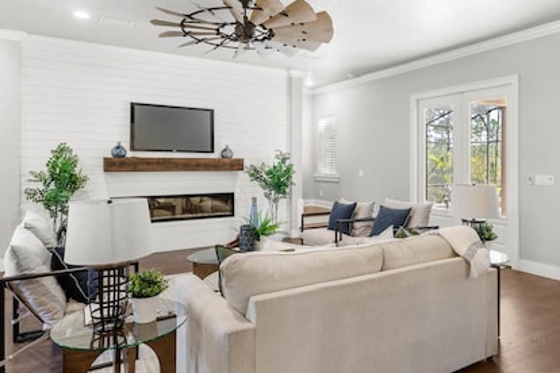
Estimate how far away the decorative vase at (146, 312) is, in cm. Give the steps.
Endpoints: (131, 310), (157, 310)
Real span ~ 12.2 cm
Span in the image = 157 - 131 = 26 px
Focal length ~ 420 px
Distance from the camera = focal length * real span / span in the image = 420 * 12.2 / 26 = 197.1 cm
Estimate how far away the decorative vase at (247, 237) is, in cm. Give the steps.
Endpoints: (247, 224), (248, 251)
Real span ~ 26.3 cm
Span in the image = sqrt((248 - 247)**2 + (251 - 224)**2) = 27 px
Distance from the camera = focal length * real span / span in the image = 420 * 26.3 / 27 = 409.1 cm
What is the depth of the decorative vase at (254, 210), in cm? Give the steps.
Endpoints: (254, 196), (254, 227)
Real span ~ 32.3 cm
Span in the image = 227 - 196 = 31 px
Distance from the camera = focal length * real span / span in the image = 420 * 32.3 / 31 = 437.6 cm
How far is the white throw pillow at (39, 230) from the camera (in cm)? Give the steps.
Endpoints: (24, 214), (56, 243)
Real span ~ 36.8 cm
Span in the image = sqrt((56 - 24)**2 + (243 - 214)**2) = 43 px
Distance from the camera = focal length * real span / span in the image = 420 * 36.8 / 43 = 359.4 cm
